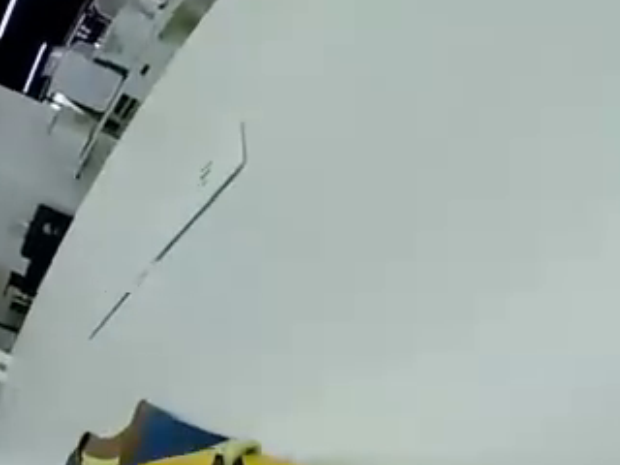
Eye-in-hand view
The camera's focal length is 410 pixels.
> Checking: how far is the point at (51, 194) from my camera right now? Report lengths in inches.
92.3 inches
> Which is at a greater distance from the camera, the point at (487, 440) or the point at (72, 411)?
The point at (72, 411)
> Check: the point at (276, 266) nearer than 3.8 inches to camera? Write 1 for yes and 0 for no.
0
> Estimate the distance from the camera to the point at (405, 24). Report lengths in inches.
7.5 inches
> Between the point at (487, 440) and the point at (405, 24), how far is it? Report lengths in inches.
7.5 inches
